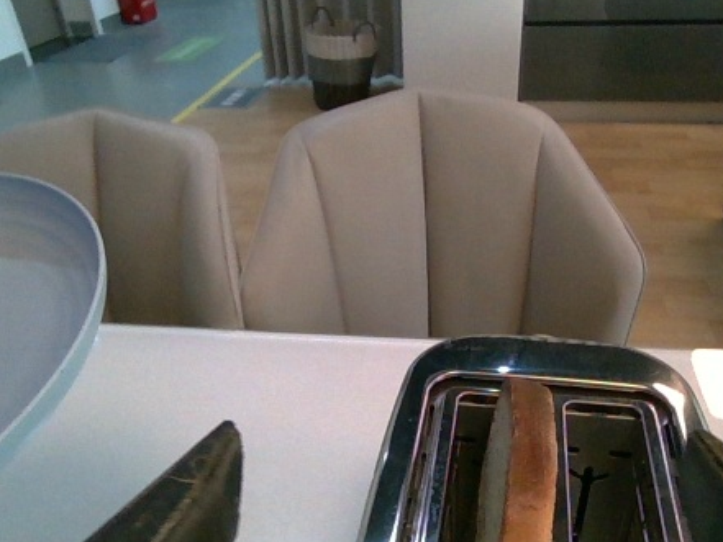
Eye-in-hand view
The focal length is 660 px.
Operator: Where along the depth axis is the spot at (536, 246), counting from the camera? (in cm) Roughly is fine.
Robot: about 85 cm
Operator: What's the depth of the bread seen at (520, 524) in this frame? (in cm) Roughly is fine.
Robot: about 22 cm
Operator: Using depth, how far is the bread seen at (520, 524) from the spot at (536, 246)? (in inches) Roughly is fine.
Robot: about 26 in
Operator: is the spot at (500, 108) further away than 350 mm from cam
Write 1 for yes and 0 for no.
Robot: 1
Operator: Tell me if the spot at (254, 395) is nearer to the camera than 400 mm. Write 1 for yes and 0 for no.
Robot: 0
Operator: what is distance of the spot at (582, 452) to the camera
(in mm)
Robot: about 330 mm
